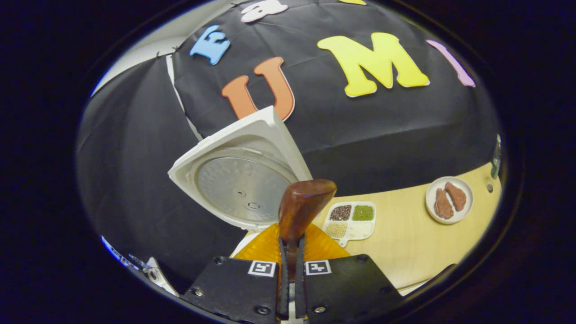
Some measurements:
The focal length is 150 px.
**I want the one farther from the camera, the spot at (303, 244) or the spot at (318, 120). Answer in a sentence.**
Of the spot at (303, 244) and the spot at (318, 120), the one sitting further away is the spot at (318, 120).

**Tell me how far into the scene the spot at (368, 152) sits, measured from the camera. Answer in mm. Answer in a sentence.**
In camera coordinates, the spot at (368, 152) has a depth of 491 millimeters.

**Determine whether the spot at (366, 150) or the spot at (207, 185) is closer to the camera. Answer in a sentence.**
Of the two, the spot at (366, 150) and the spot at (207, 185), the one nearest the camera is the spot at (207, 185).

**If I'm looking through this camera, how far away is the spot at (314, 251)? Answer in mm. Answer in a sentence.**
The spot at (314, 251) is at a depth of 83 millimeters.

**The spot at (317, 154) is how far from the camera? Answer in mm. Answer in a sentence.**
The z-distance from the camera to the spot at (317, 154) is 557 millimeters.

